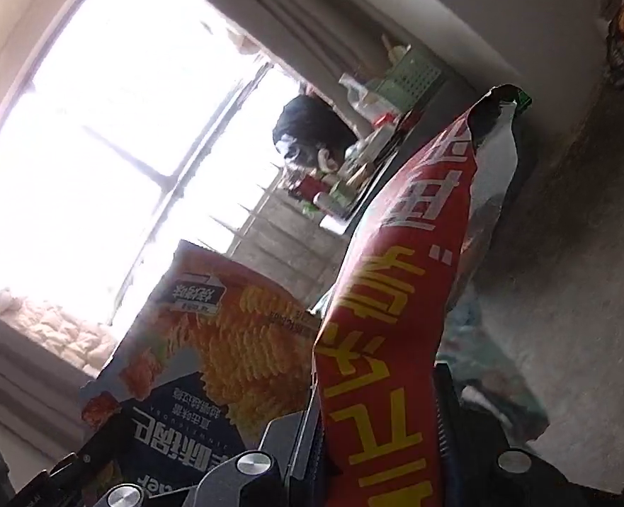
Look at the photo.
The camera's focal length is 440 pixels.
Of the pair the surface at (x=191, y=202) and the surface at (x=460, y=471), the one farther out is the surface at (x=191, y=202).
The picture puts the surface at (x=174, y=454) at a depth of 0.26 meters.
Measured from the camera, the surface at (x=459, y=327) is 0.53 meters away.
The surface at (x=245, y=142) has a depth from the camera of 2.50 meters.
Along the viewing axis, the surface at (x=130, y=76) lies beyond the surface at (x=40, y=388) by 0.94 meters.
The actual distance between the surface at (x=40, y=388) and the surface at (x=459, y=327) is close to 1.71 meters.
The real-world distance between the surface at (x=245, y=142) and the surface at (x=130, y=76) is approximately 0.91 meters.
